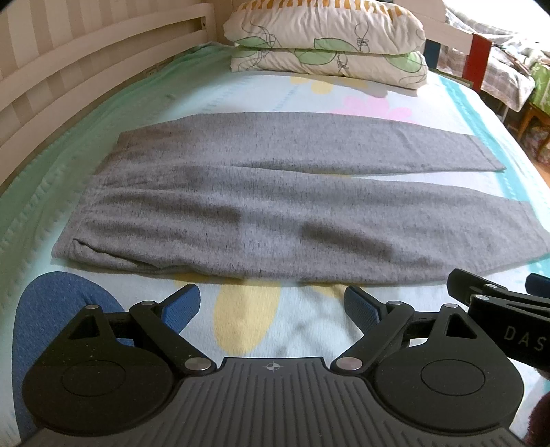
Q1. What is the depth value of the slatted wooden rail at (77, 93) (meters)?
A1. Approximately 0.499 meters.

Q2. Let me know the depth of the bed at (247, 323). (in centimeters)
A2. Approximately 27.4 centimeters.

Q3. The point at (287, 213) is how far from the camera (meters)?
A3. Approximately 0.345 meters.

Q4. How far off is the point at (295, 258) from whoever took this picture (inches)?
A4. Approximately 12.7 inches.

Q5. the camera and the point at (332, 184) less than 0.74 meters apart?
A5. Yep.

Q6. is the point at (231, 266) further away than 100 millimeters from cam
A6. Yep.

